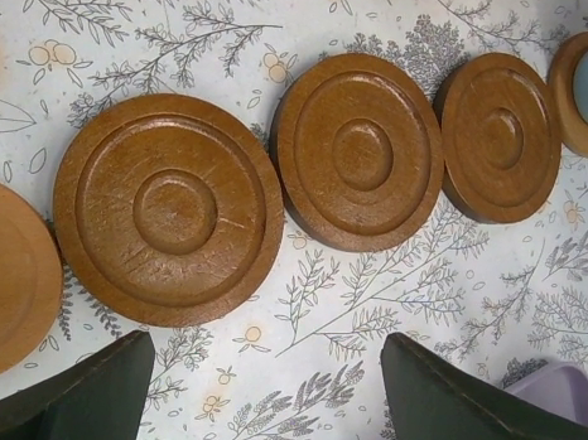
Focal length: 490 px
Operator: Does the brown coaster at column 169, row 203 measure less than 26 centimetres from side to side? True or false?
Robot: True.
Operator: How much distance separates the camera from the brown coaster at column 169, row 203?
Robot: Depth: 23 centimetres.
